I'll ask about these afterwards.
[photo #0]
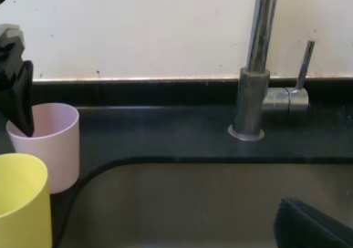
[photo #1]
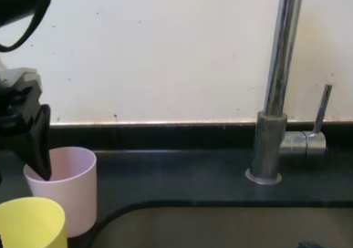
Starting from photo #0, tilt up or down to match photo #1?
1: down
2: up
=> 2
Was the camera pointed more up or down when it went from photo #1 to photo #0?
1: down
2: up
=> 1
